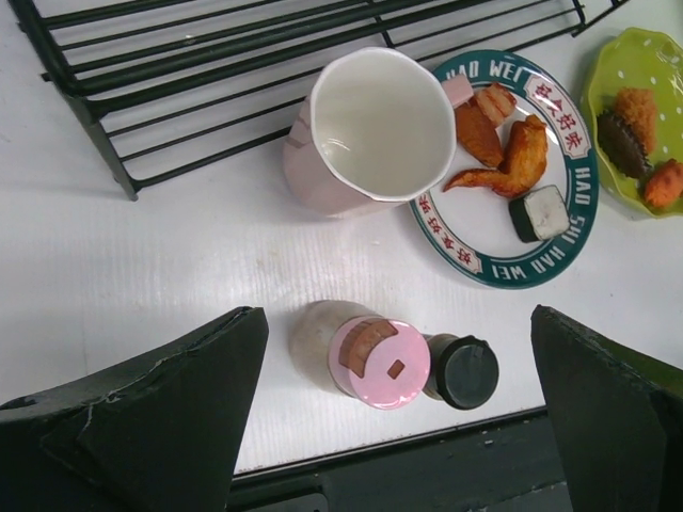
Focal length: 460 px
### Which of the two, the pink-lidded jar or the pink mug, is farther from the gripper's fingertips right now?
The pink mug.

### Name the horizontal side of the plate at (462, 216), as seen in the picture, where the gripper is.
Left.

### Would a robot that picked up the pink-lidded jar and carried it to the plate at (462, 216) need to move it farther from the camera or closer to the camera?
Farther.

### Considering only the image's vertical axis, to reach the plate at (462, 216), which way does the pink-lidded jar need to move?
Up.

